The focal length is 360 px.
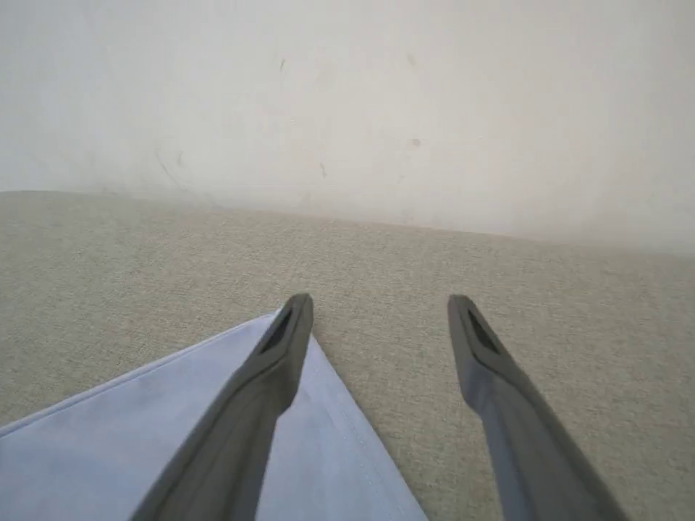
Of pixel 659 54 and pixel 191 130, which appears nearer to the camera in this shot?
pixel 659 54

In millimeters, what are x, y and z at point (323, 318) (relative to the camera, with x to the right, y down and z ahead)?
(-18, 43, 268)

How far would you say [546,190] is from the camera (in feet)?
1.298

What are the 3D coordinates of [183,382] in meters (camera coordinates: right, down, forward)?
(-0.102, 0.076, 0.233)

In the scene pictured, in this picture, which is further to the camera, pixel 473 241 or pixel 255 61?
pixel 255 61

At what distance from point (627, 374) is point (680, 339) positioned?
6.2 cm

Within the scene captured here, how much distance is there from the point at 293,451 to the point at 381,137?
342mm

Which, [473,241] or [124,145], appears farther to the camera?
[124,145]

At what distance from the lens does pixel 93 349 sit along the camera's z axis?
0.261 m

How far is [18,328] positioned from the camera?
285mm

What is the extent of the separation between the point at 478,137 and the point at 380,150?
11.6 cm

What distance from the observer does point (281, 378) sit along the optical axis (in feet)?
0.273

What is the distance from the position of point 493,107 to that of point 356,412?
32.4 cm

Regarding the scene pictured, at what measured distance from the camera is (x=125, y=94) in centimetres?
49.9

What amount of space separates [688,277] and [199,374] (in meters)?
0.399

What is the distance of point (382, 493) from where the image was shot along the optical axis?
6.87 inches

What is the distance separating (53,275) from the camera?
0.335m

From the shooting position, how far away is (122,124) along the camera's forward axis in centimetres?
53.5

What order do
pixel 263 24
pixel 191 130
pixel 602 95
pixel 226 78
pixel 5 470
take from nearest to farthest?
pixel 5 470 → pixel 602 95 → pixel 263 24 → pixel 226 78 → pixel 191 130

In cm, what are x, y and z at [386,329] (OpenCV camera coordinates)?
(2.8, 5.0, 25.6)

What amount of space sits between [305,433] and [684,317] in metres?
0.291

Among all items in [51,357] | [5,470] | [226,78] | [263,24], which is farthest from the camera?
[226,78]

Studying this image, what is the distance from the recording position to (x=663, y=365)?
0.709ft
